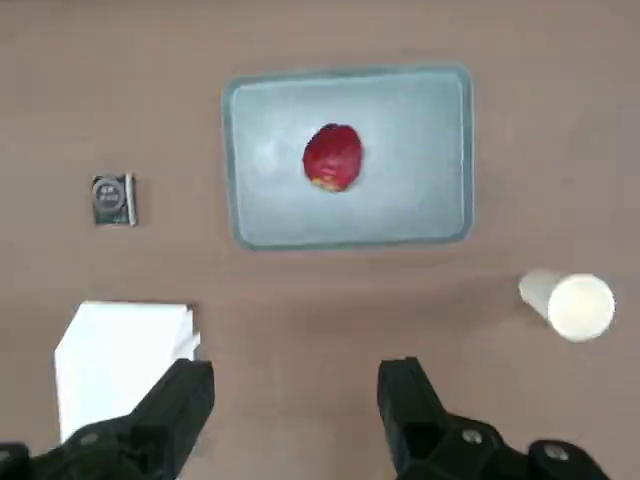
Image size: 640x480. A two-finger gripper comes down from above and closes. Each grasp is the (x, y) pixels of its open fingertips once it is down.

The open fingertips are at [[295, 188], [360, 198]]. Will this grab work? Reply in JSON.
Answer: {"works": false, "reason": "slips"}

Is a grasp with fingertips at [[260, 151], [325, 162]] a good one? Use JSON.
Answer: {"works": false, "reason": "finger_hits_object"}

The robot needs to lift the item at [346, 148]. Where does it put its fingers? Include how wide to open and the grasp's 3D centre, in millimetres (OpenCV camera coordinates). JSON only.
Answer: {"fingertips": [[301, 164], [365, 149]], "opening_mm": 90, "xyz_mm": [14, -119, 528]}

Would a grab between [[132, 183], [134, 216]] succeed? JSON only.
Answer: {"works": false, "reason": "too_narrow"}

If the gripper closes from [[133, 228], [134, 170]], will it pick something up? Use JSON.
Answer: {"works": true}

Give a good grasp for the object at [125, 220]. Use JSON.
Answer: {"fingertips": [[116, 228], [118, 171]]}

